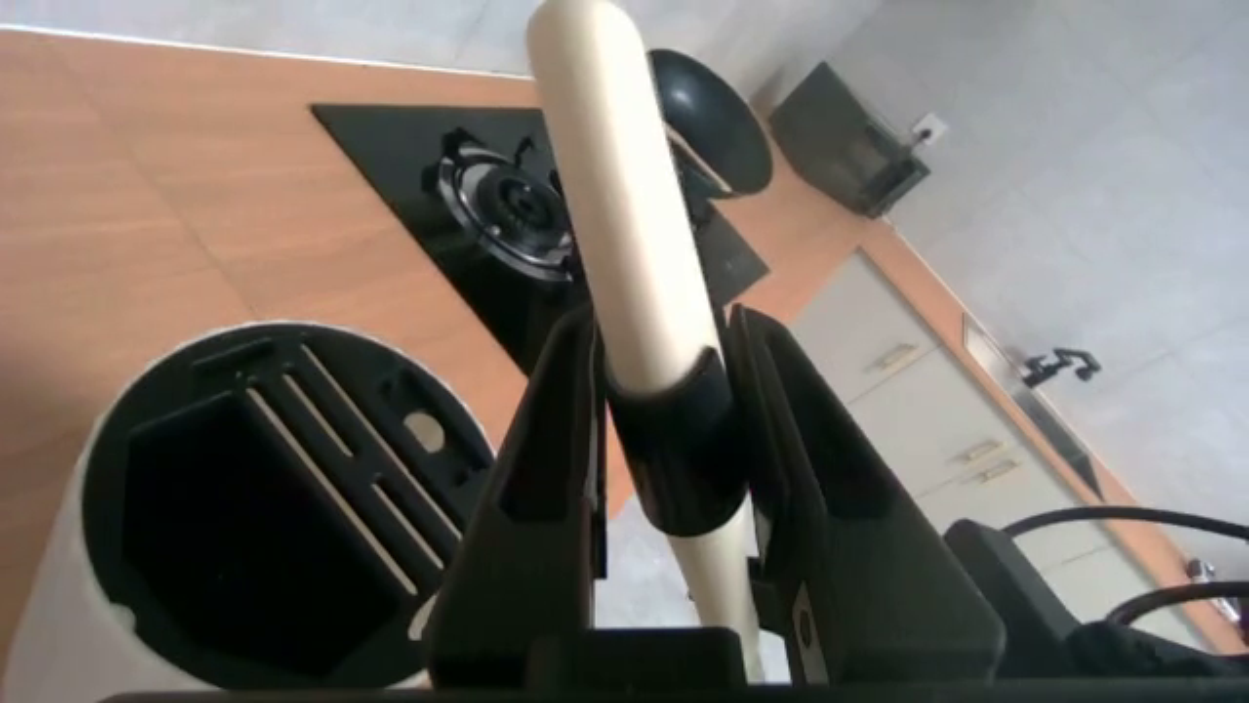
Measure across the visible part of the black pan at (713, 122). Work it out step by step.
True size ≈ 19.9 cm
Edges: (696, 60), (734, 196)
Apparent size = √((734 − 696)² + (196 − 60)²) = 141 px
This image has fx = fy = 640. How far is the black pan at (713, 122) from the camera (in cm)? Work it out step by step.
Distance = focal length × true size / apparent size = 640 × 19.9 / 141 = 90.3 cm
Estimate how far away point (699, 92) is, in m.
0.895
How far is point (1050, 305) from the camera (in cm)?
154.7
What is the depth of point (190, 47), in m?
0.514
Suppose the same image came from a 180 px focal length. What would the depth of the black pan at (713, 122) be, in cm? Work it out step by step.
Distance = focal length × true size / apparent size = 180 × 19.9 / 141 = 25.4 cm
